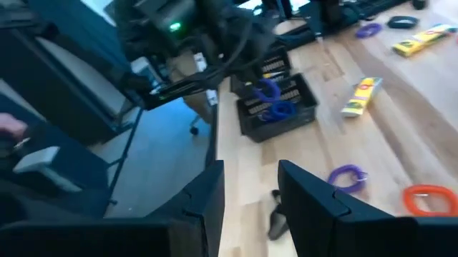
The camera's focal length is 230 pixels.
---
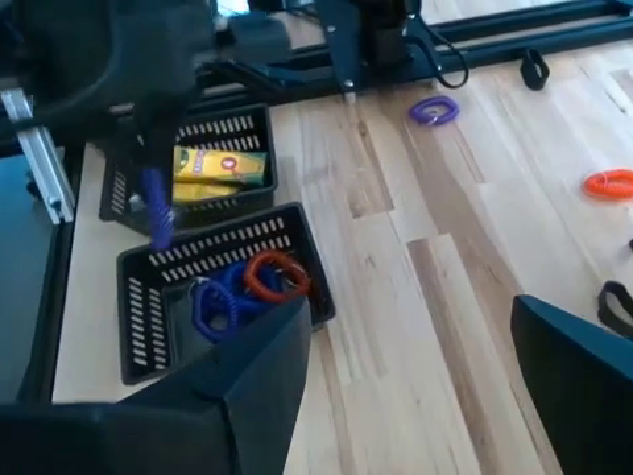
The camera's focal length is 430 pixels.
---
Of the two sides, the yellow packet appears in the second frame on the left.
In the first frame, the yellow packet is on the right.
